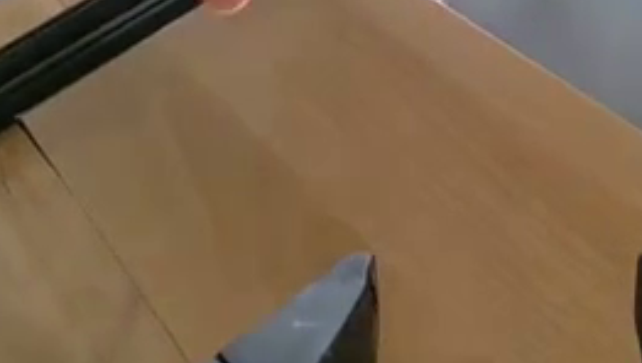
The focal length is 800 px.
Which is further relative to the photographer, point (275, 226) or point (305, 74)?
point (305, 74)

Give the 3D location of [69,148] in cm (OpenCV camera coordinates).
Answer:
(-11.9, -1.7, 40.5)

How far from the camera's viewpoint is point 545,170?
0.325 metres

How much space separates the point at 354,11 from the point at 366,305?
1.130ft

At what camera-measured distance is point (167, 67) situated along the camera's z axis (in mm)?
426

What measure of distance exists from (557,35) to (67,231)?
1.439m

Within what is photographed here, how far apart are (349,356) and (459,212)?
0.812ft

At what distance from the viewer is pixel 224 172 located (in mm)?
370

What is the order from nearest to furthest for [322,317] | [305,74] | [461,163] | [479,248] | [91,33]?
[322,317] < [479,248] < [461,163] < [305,74] < [91,33]

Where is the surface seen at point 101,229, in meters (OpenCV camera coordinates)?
(-0.093, 0.020, 0.366)

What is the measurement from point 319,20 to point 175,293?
16.8cm

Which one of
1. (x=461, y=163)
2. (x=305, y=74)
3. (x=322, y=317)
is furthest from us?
(x=305, y=74)

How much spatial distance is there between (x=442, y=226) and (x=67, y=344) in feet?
0.969

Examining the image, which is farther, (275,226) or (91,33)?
(91,33)

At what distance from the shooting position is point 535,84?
1.168ft

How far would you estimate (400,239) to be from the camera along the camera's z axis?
0.324m

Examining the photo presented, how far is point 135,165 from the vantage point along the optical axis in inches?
15.20

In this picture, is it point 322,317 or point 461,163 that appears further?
point 461,163

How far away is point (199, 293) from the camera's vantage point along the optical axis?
0.330 meters

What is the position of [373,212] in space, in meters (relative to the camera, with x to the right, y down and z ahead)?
(0.023, 0.013, 0.336)

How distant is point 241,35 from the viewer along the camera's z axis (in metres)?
0.430

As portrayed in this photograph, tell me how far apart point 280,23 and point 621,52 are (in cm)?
144.4

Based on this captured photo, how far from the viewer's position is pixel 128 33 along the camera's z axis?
69.3cm
